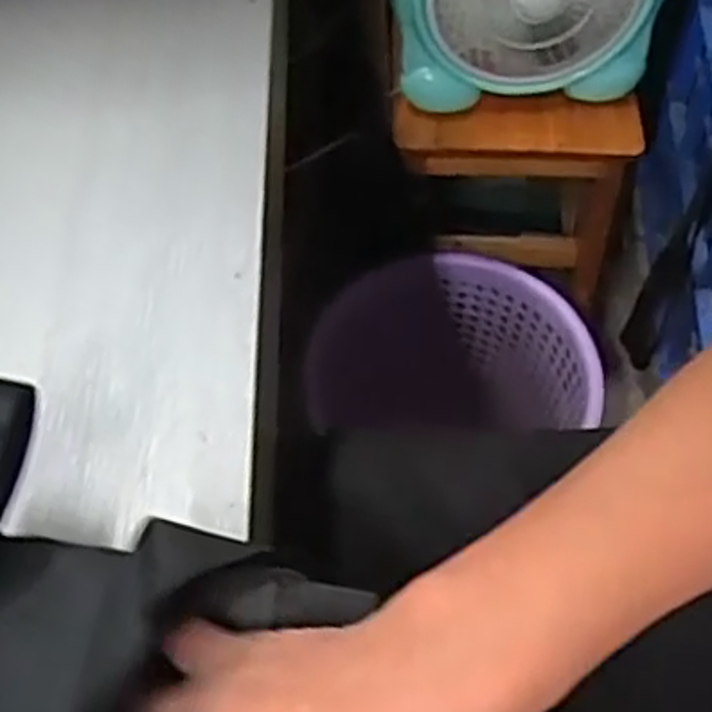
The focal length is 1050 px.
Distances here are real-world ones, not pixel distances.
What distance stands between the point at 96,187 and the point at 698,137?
747 mm

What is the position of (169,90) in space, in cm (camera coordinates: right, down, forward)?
(-9.8, -14.0, 53.7)

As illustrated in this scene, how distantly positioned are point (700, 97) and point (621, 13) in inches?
8.32

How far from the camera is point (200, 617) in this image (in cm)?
38.6

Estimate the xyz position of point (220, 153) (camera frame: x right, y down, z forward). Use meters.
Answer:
(-0.068, -0.102, 0.518)

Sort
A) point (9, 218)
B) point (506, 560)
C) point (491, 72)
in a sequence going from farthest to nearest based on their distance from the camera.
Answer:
point (491, 72) > point (9, 218) > point (506, 560)

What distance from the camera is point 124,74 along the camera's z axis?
542 millimetres

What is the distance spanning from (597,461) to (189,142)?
0.876 ft

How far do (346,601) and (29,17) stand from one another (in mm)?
365

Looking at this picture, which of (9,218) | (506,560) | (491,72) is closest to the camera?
(506,560)

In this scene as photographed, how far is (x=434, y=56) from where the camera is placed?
0.887 meters

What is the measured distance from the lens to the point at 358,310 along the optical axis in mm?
900

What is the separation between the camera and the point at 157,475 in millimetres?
433

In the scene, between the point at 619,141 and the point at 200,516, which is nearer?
the point at 200,516

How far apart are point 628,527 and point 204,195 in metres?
0.259

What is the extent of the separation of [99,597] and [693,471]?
8.28 inches

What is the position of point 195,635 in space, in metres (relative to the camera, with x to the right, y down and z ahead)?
(-0.057, 0.098, 0.383)

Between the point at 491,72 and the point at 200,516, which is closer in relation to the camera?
the point at 200,516

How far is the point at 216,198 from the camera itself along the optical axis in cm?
50.6

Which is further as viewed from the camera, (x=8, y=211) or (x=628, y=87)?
(x=628, y=87)

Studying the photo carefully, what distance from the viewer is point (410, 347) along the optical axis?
0.920m

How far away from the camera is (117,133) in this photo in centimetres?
52.4

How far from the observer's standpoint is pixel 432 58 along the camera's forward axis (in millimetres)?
887
